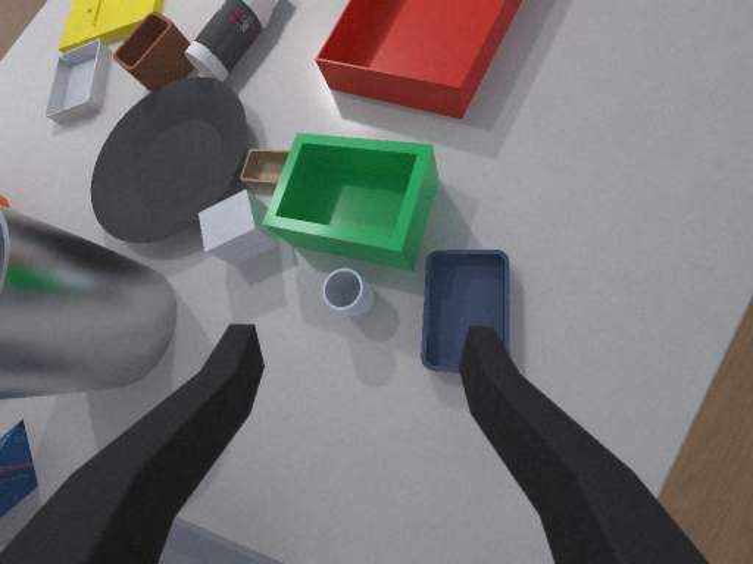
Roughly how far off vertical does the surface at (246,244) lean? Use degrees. 0°
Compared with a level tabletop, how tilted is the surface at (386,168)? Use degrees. 90°
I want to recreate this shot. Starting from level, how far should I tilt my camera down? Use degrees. 68°
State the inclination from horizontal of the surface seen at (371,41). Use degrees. 0°
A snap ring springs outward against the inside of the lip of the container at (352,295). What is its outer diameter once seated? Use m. 0.028 metres
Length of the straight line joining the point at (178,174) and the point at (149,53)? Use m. 0.142 metres
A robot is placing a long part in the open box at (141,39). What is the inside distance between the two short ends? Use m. 0.066 metres
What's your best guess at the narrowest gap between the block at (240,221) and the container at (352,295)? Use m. 0.080 metres
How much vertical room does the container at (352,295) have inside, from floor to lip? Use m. 0.031 metres
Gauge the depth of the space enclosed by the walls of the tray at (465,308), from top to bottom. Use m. 0.012 metres
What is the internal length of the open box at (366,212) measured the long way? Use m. 0.100 metres
